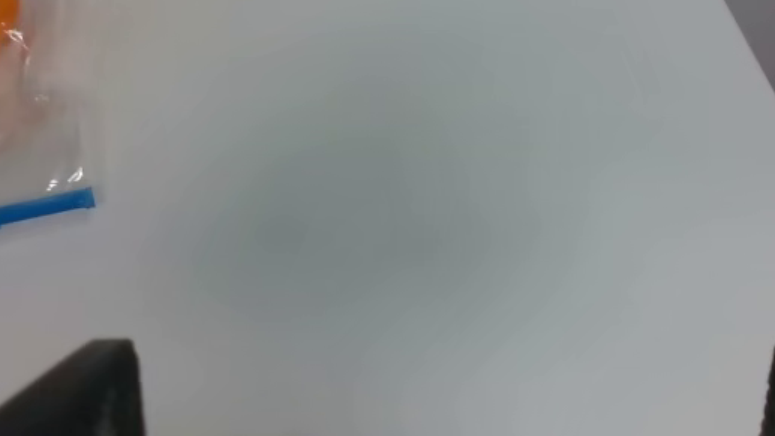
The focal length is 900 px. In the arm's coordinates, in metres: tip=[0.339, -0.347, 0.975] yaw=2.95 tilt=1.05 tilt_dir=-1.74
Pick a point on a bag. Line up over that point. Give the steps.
Bag: pixel (12, 167)
Spot straight below the gripper: below the image
Offset right in the image: about -0.221 m
Offset up in the image: about 0.238 m
Image right, in the arm's axes = (cos(yaw), sin(yaw)) = (cos(2.95), sin(2.95)) = (-0.982, 0.190)
Image up, in the arm's axes = (-sin(yaw), cos(yaw)) = (-0.190, -0.982)
Move = offset right * image right + offset up * image up = -0.221 * (-0.982, 0.190) + 0.238 * (-0.190, -0.982) = (0.172, -0.276) m
New position = tip + move = (0.339, -0.347) + (0.172, -0.276) = (0.511, -0.623) m
Distance to move = sqrt(0.172^2 + (-0.276)^2) = 0.325 m
Lined up before the move (within 0.02 m)? 0.325 >= 0.02, so no
